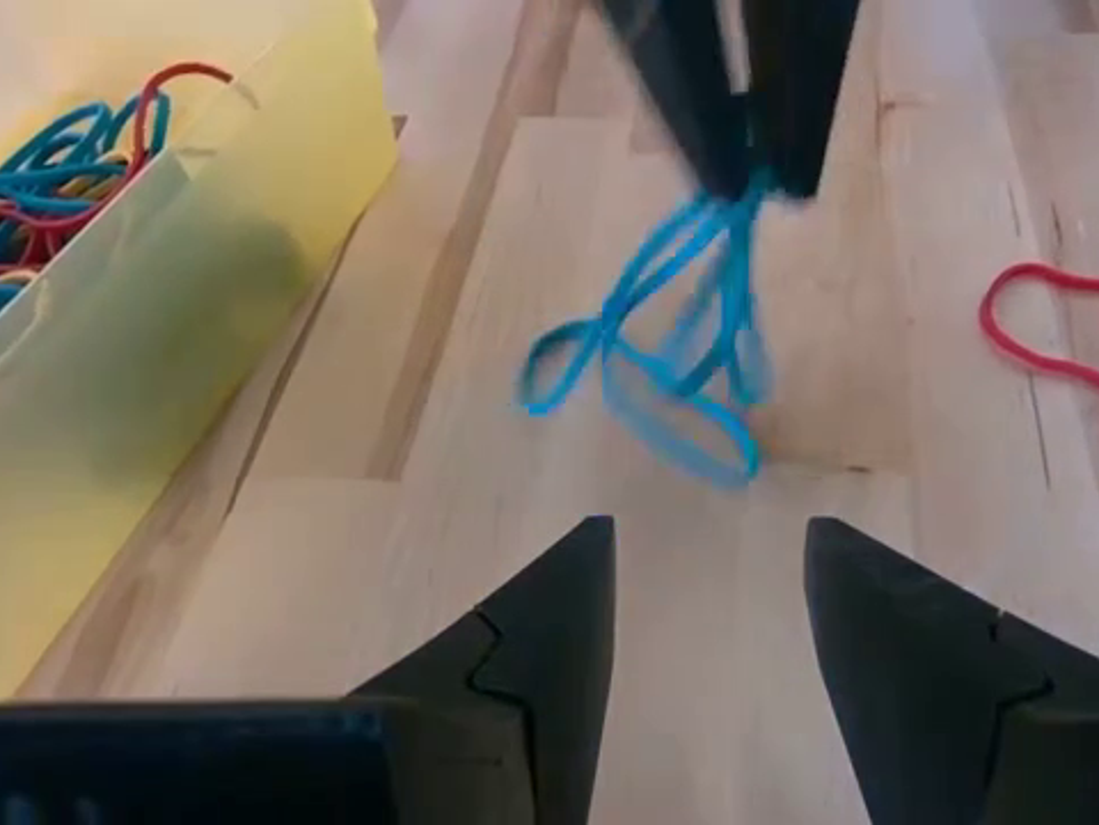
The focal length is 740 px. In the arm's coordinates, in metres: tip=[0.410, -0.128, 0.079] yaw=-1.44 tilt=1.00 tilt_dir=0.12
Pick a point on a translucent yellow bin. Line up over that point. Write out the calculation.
Translucent yellow bin: at (56, 425)
Where the gripper would land: (689, 691)
Offset right in the image ~ -0.139 m
Offset up in the image ~ 0.047 m
Image right, in the arm's axes = (cos(yaw), sin(yaw)) = (cos(-1.44), sin(-1.44)) = (0.130, -0.991)
Image up, in the arm's axes = (-sin(yaw), cos(yaw)) = (0.991, 0.130)
Move = offset right * image right + offset up * image up = -0.139 * (0.130, -0.991) + 0.047 * (0.991, 0.130) = (0.029, 0.144) m
Target = tip + move = (0.410, -0.128) + (0.029, 0.144) = (0.439, 0.016) m
Length of the move = sqrt(0.029**2 + 0.144**2) = 0.147 m
Already lined up (within 0.02 m)? 0.147 >= 0.02, so no
